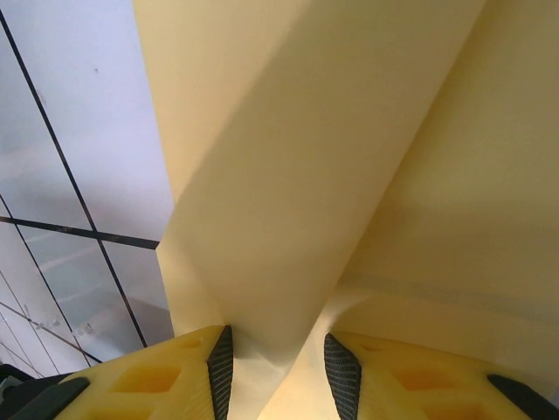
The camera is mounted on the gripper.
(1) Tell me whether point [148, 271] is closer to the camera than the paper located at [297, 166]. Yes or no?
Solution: no
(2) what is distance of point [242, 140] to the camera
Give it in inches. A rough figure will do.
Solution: 3
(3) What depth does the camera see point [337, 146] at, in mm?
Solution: 66
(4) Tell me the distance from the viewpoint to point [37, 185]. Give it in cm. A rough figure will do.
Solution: 16
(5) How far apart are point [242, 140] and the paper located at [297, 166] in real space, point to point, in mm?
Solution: 15
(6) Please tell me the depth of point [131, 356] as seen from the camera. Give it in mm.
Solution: 72
